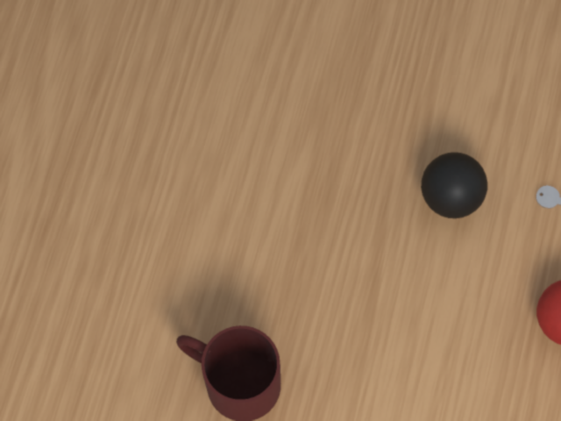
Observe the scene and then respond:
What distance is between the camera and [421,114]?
1677 millimetres

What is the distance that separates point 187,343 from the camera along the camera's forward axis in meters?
1.51

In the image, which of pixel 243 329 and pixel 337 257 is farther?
pixel 337 257

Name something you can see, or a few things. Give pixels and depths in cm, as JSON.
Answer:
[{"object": "mug", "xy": [237, 371], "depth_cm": 158.0}]

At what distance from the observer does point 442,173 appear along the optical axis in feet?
5.19

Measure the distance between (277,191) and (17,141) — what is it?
294 millimetres

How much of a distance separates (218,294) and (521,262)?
32.5 centimetres

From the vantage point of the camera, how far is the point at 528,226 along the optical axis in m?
1.63

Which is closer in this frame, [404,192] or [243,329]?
[243,329]

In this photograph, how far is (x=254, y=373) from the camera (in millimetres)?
1580

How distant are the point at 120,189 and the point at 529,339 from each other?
1.537ft

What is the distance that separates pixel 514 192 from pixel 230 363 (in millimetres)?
361

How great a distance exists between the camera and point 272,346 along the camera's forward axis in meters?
1.50

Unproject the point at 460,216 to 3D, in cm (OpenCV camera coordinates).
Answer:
(19.0, 0.6, 160.0)

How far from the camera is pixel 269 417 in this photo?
156.8cm

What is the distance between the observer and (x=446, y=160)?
159.1cm

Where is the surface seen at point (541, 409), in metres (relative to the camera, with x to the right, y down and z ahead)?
(0.270, 0.206, 1.568)
